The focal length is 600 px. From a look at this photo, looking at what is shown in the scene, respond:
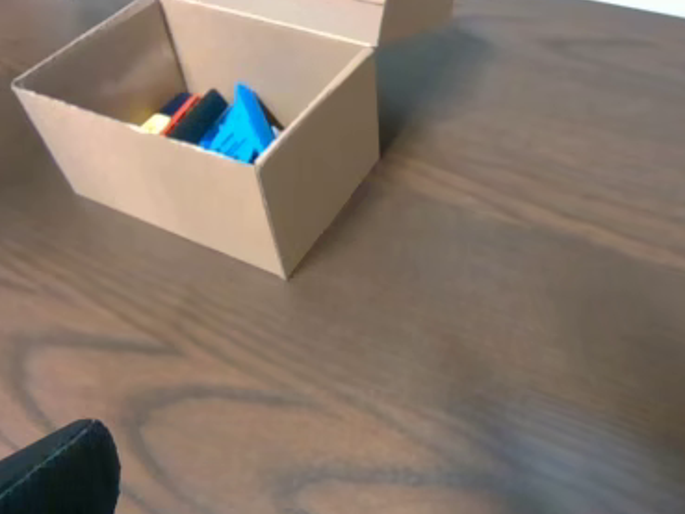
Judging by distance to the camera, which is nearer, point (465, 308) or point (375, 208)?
point (465, 308)

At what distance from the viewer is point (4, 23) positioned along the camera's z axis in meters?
0.661

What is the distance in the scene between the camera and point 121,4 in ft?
2.203

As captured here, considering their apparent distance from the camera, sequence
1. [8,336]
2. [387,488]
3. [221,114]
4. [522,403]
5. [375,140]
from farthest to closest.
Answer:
[221,114] → [375,140] → [8,336] → [522,403] → [387,488]

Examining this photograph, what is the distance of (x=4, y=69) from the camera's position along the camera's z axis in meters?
0.600

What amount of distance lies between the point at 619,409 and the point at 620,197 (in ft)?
0.562

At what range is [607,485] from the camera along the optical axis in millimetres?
297

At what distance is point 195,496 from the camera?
1.045 ft

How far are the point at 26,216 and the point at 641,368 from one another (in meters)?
0.434

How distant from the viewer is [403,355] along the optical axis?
358 mm

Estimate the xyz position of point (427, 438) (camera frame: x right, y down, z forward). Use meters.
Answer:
(0.047, 0.098, 0.324)

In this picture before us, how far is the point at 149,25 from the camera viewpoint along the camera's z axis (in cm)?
47.1

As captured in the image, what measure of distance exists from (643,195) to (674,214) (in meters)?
0.026

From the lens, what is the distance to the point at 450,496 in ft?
0.995

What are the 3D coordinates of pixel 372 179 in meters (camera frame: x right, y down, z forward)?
(0.024, -0.059, 0.458)

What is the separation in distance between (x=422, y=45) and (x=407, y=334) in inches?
12.90

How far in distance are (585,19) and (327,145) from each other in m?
0.364

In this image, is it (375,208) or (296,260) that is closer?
(296,260)

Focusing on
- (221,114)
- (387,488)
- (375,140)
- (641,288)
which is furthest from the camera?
(221,114)

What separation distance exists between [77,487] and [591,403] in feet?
0.978

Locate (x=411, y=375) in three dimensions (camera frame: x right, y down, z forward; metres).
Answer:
(0.041, 0.069, 0.349)

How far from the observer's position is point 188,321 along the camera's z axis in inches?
15.34

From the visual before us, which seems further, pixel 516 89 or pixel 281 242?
pixel 516 89
